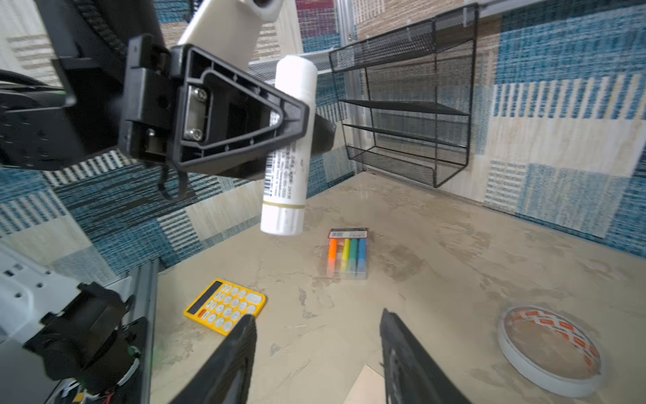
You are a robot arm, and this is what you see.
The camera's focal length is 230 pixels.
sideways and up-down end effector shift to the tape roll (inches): right by 11 / down by 8
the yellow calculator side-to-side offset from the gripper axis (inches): left by 7
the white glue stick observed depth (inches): 5
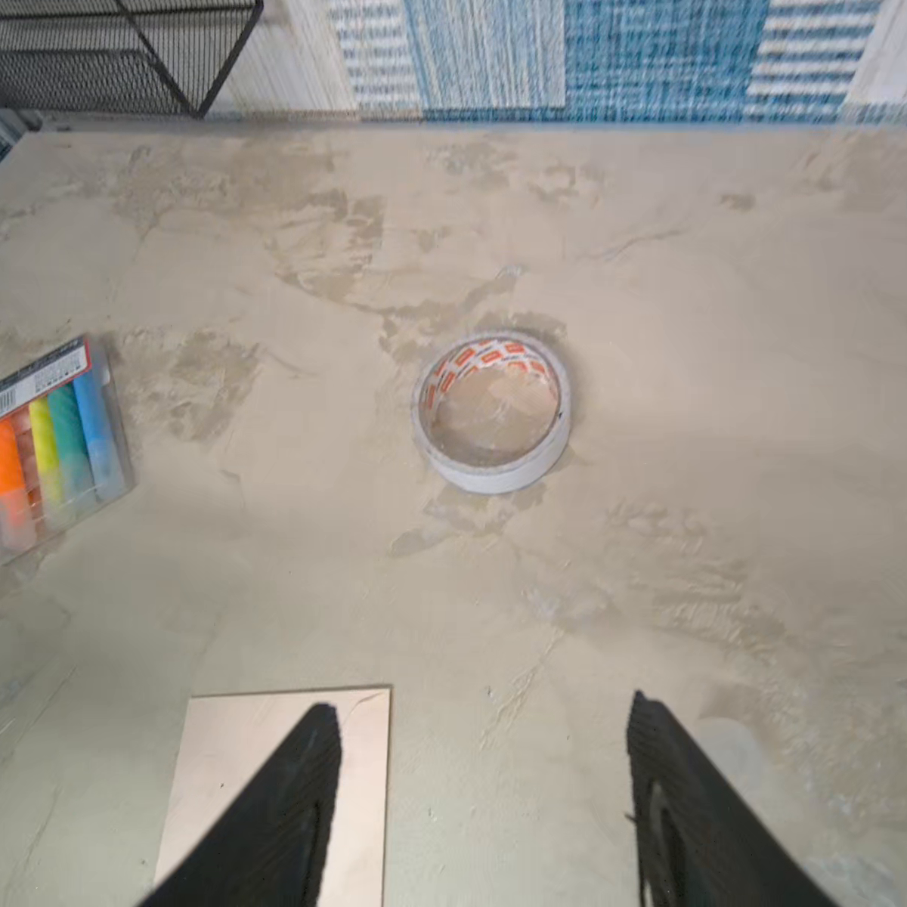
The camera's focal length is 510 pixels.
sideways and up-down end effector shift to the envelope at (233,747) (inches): left by 5 / down by 6
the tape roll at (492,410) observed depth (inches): 12
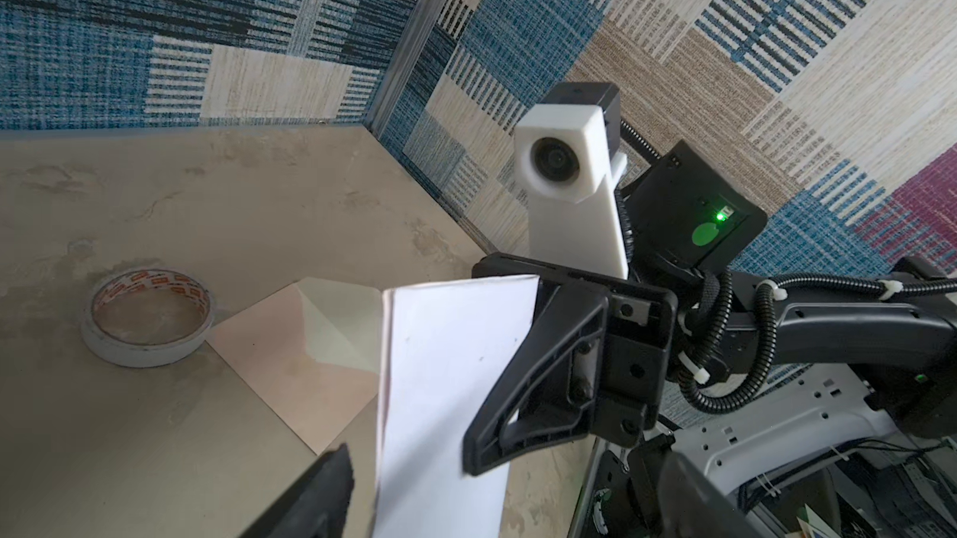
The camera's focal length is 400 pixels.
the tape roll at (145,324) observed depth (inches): 15
